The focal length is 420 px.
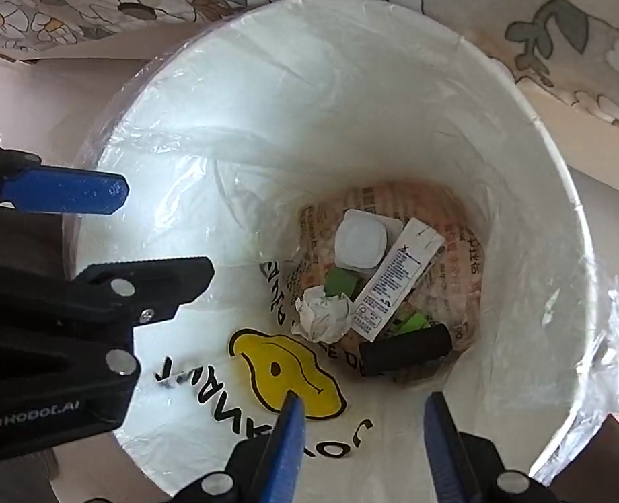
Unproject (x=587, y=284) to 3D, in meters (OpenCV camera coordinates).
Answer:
(0.091, 0.008, 0.113)

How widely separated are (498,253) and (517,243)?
48 mm

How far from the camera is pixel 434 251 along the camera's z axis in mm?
360

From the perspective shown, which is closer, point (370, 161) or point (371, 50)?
point (371, 50)

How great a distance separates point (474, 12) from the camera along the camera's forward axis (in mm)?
121

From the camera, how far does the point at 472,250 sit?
388mm

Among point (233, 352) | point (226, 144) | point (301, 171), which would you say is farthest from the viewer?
point (301, 171)

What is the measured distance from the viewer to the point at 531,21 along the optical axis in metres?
0.102

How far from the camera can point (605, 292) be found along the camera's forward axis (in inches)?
4.31

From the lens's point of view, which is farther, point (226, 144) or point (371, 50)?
point (226, 144)

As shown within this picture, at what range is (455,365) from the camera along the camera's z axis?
320 mm

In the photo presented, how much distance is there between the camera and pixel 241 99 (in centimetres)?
22.9

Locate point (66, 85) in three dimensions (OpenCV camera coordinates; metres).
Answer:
(-0.475, -0.332, 0.655)

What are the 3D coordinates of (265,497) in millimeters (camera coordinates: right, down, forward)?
(-11, 50, 74)

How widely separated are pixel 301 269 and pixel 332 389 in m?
0.126

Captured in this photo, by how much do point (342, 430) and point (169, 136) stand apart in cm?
22.2

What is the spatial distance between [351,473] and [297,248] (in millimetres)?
236

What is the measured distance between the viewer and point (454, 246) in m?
0.393

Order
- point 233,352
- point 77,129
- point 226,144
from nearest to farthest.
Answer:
point 226,144 → point 233,352 → point 77,129

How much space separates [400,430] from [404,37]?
0.224 meters

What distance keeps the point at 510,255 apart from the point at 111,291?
0.177 metres

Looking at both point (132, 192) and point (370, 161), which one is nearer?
point (132, 192)

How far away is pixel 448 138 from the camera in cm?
23.0
